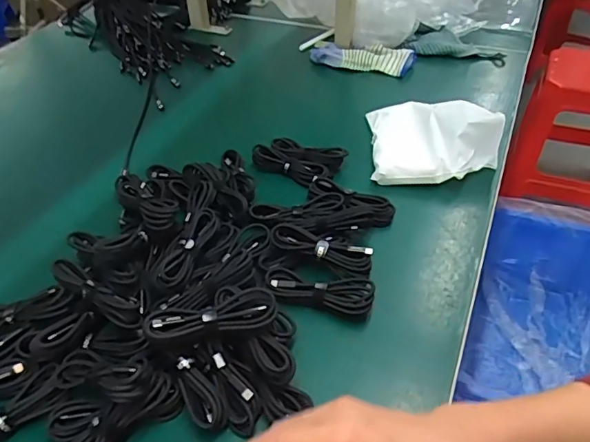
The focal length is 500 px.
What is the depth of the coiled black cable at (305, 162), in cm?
67.5
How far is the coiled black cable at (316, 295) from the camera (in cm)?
50.3
